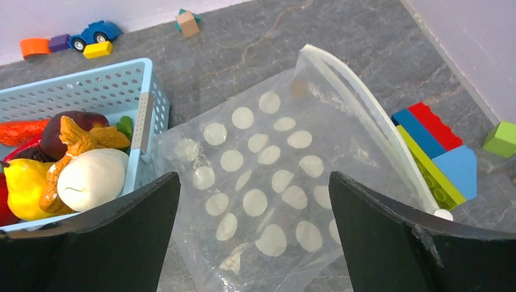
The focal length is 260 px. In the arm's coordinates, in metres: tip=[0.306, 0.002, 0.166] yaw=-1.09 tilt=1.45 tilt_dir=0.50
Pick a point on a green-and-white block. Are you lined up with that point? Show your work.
Green-and-white block: pixel (500, 140)
Spot straight below the gripper: (282, 239)
Error right in the image ≈ 0.233 m
Error up in the image ≈ 0.084 m
Image right, in the arm's axes = (cos(yaw), sin(yaw)) = (cos(-1.09), sin(-1.09)) = (0.462, -0.887)
Image up, in the arm's axes = (-sin(yaw), cos(yaw)) = (0.887, 0.462)
Move = error right × image right + error up × image up = 0.233 × (0.462, -0.887) + 0.084 × (0.887, 0.462) = (0.182, -0.168) m
Target = tip + move = (0.306, 0.002) + (0.182, -0.168) = (0.488, -0.166) m
Distance to move = √(0.182² + (-0.168)²) = 0.248 m
Lined up (within 0.02 m)? 0.248 ≥ 0.02, so no
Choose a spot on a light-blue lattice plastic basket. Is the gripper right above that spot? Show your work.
Light-blue lattice plastic basket: pixel (115, 90)
Spot straight below the gripper: (282, 239)
Error right in the image ≈ -0.227 m
Error up in the image ≈ 0.207 m
Image right, in the arm's axes = (cos(yaw), sin(yaw)) = (cos(-1.09), sin(-1.09)) = (0.462, -0.887)
Image up, in the arm's axes = (-sin(yaw), cos(yaw)) = (0.887, 0.462)
Move = error right × image right + error up × image up = -0.227 × (0.462, -0.887) + 0.207 × (0.887, 0.462) = (0.079, 0.297) m
Target = tip + move = (0.306, 0.002) + (0.079, 0.297) = (0.385, 0.299) m
Distance to move = √(0.079² + 0.297²) = 0.307 m
Lined up (within 0.02 m)? 0.307 ≥ 0.02, so no
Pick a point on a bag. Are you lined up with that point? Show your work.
Bag: pixel (305, 127)
Spot straight below the gripper: (282, 239)
Error right in the image ≈ 0.038 m
Error up in the image ≈ 0.140 m
Image right, in the arm's axes = (cos(yaw), sin(yaw)) = (cos(-1.09), sin(-1.09)) = (0.462, -0.887)
Image up, in the arm's axes = (-sin(yaw), cos(yaw)) = (0.887, 0.462)
Move = error right × image right + error up × image up = 0.038 × (0.462, -0.887) + 0.140 × (0.887, 0.462) = (0.142, 0.031) m
Target = tip + move = (0.306, 0.002) + (0.142, 0.031) = (0.448, 0.033) m
Distance to move = √(0.142² + 0.031²) = 0.145 m
Lined up (within 0.02 m)? 0.145 ≥ 0.02, so no
